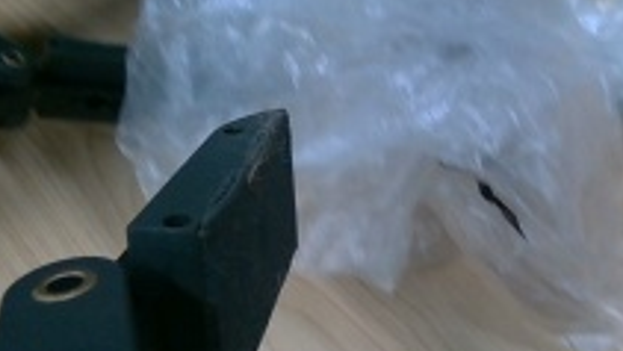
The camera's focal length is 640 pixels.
From the viewpoint of this photo, the surface at (x=388, y=337) is 163 millimeters away.
Of the surface at (x=541, y=299) and the surface at (x=16, y=202), the one sitting further away is the surface at (x=16, y=202).
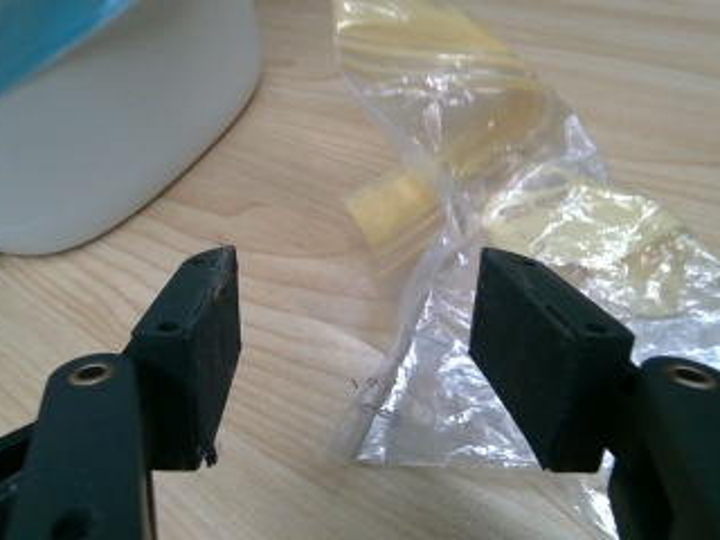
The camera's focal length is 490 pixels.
From the viewpoint of this photo, the surface at (x=565, y=345) is 75 millimeters away.
Of the surface at (x=493, y=172) and the surface at (x=552, y=457), the one sitting further away is the surface at (x=493, y=172).
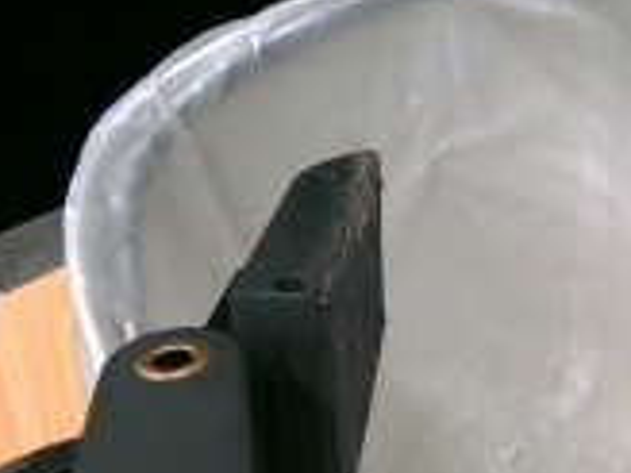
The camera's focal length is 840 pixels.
From the viewpoint of this photo, the surface at (x=309, y=67) is 230 millimeters away.
Of the surface at (x=117, y=209) and the surface at (x=521, y=232), the one sitting further away is the surface at (x=521, y=232).
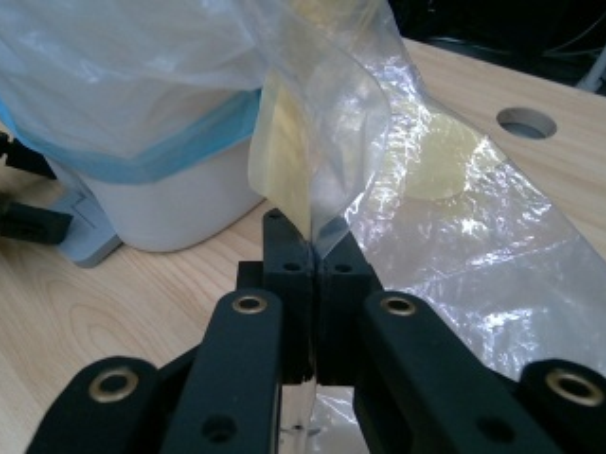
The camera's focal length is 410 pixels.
From the viewpoint of this photo, the surface at (x=213, y=86) is 193 millimeters away.
Of the surface at (x=48, y=69) and the surface at (x=120, y=241), the one sitting further away is the surface at (x=120, y=241).
